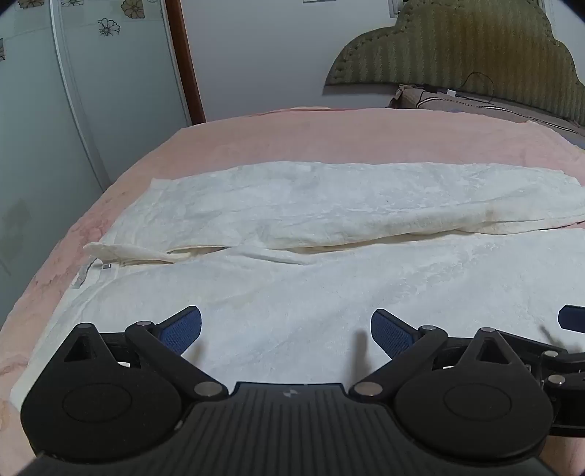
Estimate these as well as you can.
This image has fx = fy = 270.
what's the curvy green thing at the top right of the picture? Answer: it's a padded headboard.
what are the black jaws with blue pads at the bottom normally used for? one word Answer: gripping
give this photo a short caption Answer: white cloth laid out on a bed
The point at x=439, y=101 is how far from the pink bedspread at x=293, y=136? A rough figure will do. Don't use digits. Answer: Eighty-two centimetres
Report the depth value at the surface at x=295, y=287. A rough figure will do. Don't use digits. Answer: Twenty-one centimetres
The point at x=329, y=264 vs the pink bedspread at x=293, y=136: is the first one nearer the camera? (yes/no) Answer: Yes
